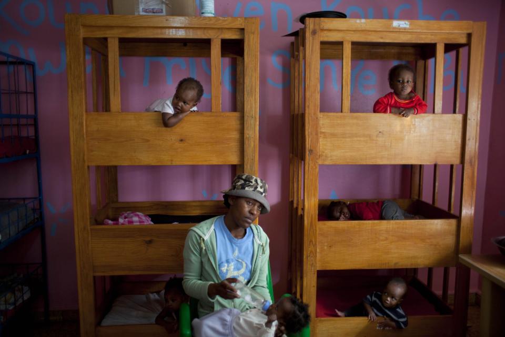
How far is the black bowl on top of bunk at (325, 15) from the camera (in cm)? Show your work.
Opposite edges: (298, 19), (344, 13)
Physical size ≈ 27.2 cm
Size in the image = √((344 − 298)² + (19 − 13)²) = 46 px
Focal length ≈ 410 px
Distance from the camera = focal length × physical size ÷ size in the image = 410 × 27.2 ÷ 46 = 242.4 cm
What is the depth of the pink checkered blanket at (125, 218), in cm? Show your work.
Opposite edges: (103, 221), (152, 221)
Physical size ≈ 30.4 cm
Size in the image = 152 − 103 = 49 px
Distance from the camera = focal length × physical size ÷ size in the image = 410 × 30.4 ÷ 49 = 254.4 cm
